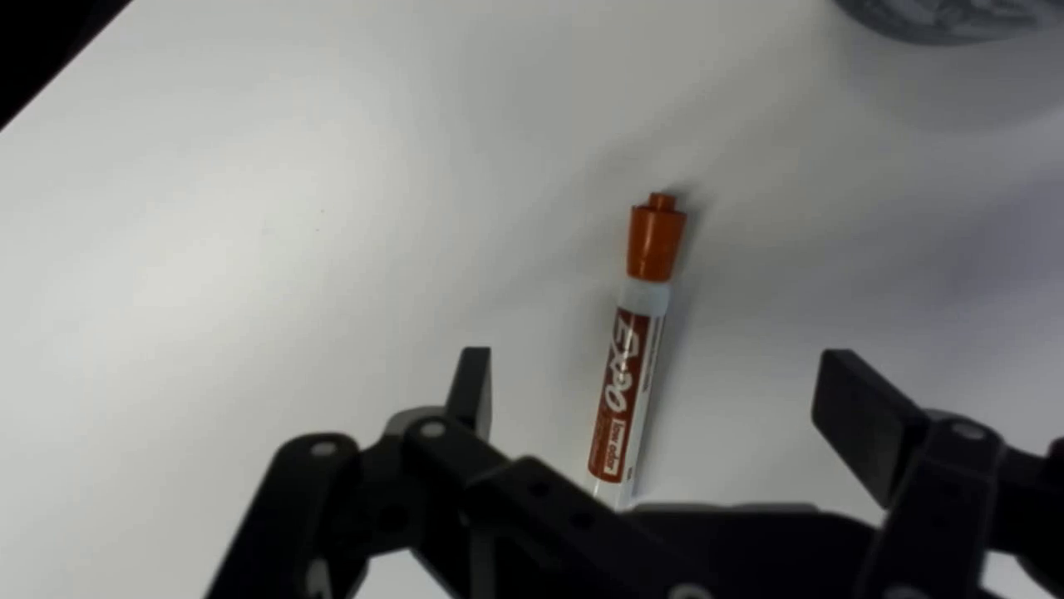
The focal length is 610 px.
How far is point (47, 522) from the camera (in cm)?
27.6
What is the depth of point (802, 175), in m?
0.204
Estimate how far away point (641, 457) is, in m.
0.239
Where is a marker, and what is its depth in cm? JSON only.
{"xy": [655, 230], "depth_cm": 20.5}
